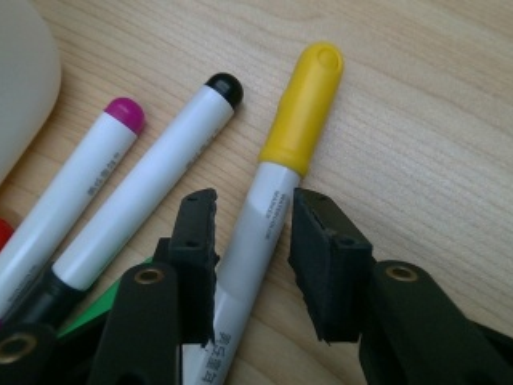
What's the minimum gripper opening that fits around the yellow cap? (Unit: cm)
1.6 cm
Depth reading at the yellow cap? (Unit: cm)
11.5 cm
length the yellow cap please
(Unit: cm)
4.5 cm
